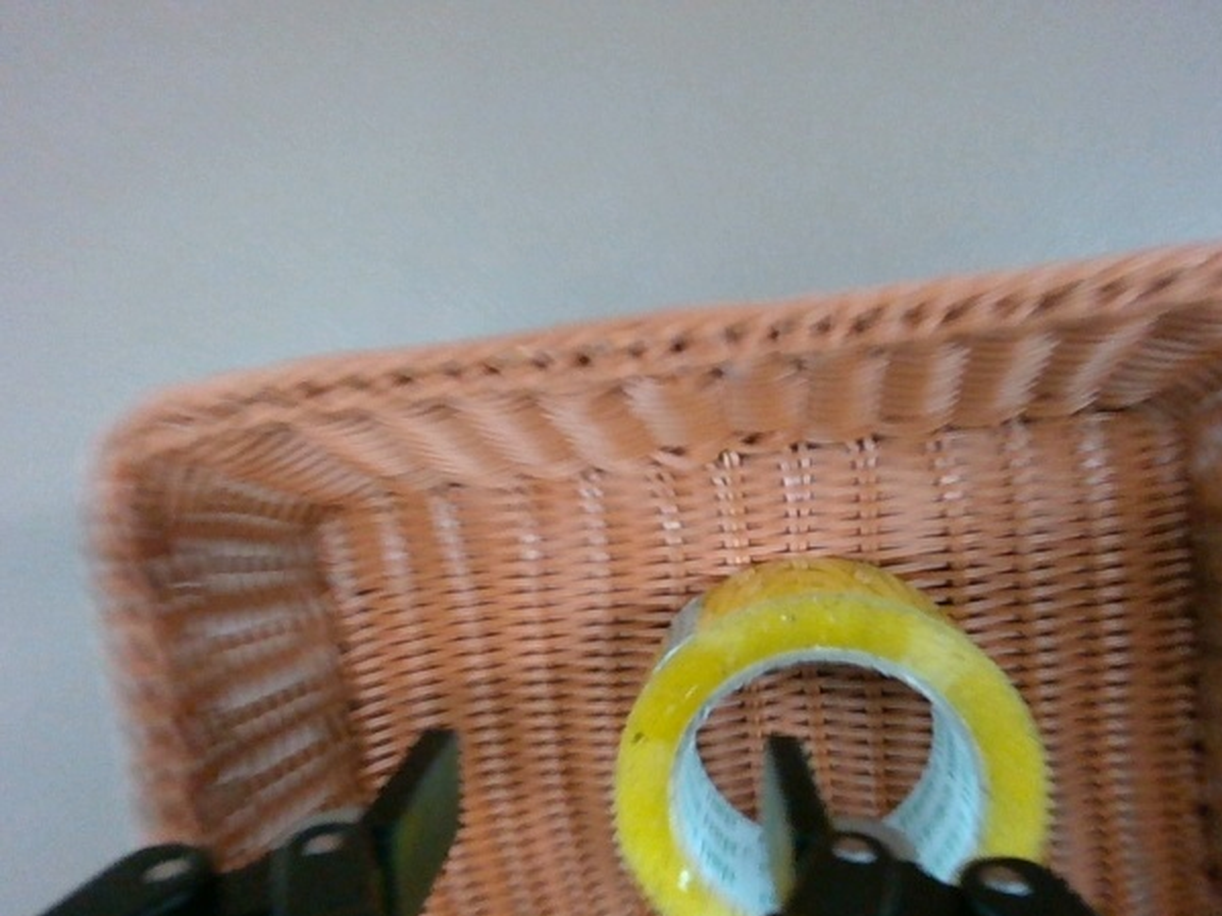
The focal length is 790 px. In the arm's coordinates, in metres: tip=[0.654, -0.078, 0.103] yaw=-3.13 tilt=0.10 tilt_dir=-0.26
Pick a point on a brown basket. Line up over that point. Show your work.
Brown basket: at (360, 551)
Where the gripper would land: (637, 719)
Gap right in the image ≈ -0.100 m
Gap up in the image ≈ 0.040 m
Image right, in the arm's axes = (cos(yaw), sin(yaw)) = (cos(-3.13), sin(-3.13)) = (-1.000, -0.012)
Image up, in the arm's axes = (-sin(yaw), cos(yaw)) = (0.012, -1.000)
Move = gap right × image right + gap up × image up = -0.100 × (-1.000, -0.012) + 0.040 × (0.012, -1.000) = (0.100, -0.039) m
Goal = tip + move = (0.654, -0.078) + (0.100, -0.039) = (0.754, -0.117) m
Distance to move = √(0.100² + (-0.039)²) = 0.107 m
Already lined up (within 0.02 m)? 0.107 ≥ 0.02, so no
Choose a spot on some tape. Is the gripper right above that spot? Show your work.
Tape: at (823, 611)
Where the gripper would land: (637, 719)
Gap right in the image ≈ 0.049 m
Gap up in the image ≈ 0.029 m
Image right, in the arm's axes = (cos(yaw), sin(yaw)) = (cos(-3.13), sin(-3.13)) = (-1.000, -0.012)
Image up, in the arm's axes = (-sin(yaw), cos(yaw)) = (0.012, -1.000)
Move = gap right × image right + gap up × image up = 0.049 × (-1.000, -0.012) + 0.029 × (0.012, -1.000) = (-0.049, -0.030) m
Goal = tip + move = (0.654, -0.078) + (-0.049, -0.030) = (0.605, -0.108) m
Distance to move = √((-0.049)² + (-0.030)²) = 0.057 m
Lined up (within 0.02 m)? 0.057 ≥ 0.02, so no
